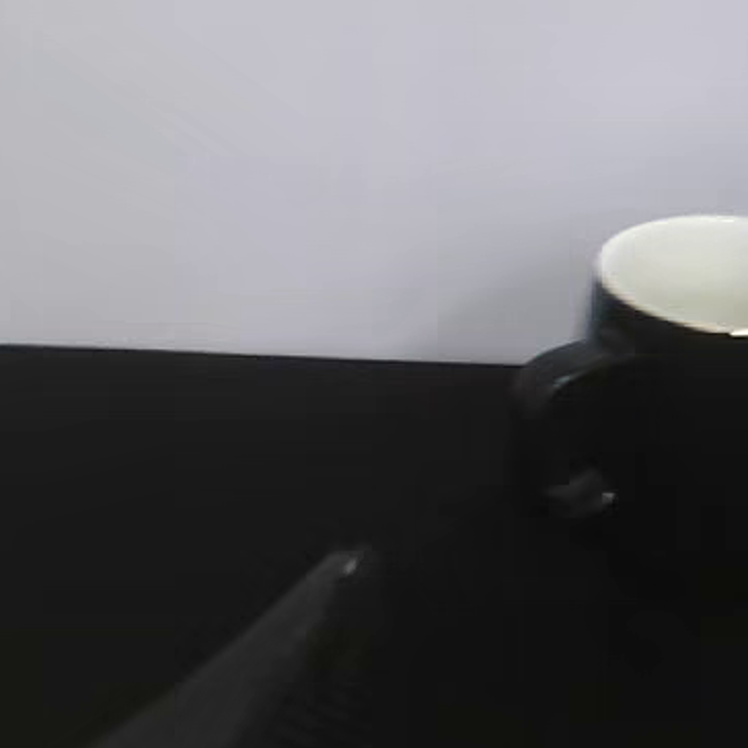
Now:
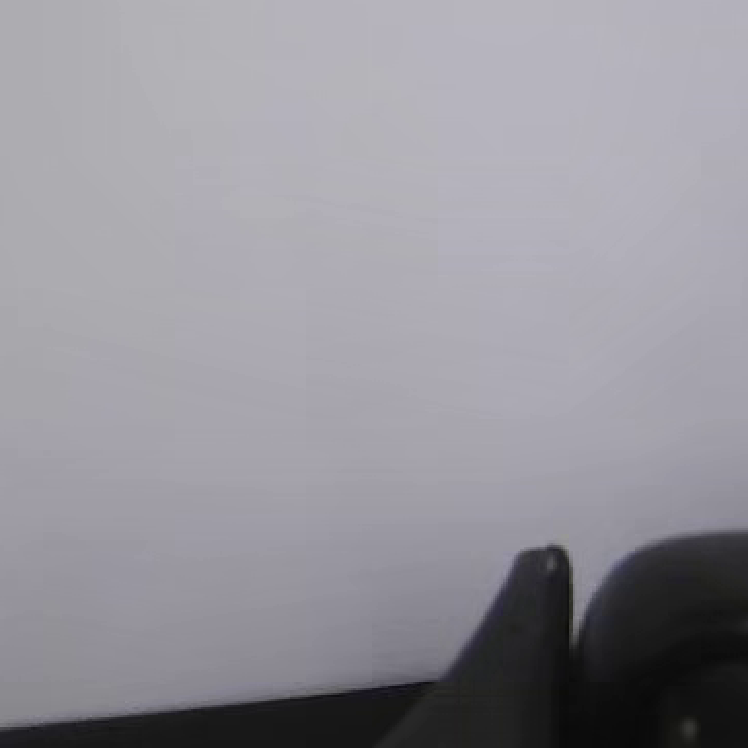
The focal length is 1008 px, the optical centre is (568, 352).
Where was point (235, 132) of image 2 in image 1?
out of view
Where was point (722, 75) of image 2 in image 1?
out of view
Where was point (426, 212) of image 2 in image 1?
out of view
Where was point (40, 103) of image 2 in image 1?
out of view
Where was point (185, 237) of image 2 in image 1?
out of view
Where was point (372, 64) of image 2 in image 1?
out of view
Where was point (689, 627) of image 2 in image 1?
on the gripper
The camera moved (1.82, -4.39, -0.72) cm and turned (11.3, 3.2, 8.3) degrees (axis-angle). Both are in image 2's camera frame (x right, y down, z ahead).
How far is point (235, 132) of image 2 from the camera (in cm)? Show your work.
In image 1: out of view, so can't triangulate
Estimated depth ~ 32.8 cm
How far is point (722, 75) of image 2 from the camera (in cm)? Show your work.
In image 1: out of view, so can't triangulate
Estimated depth ~ 33.0 cm
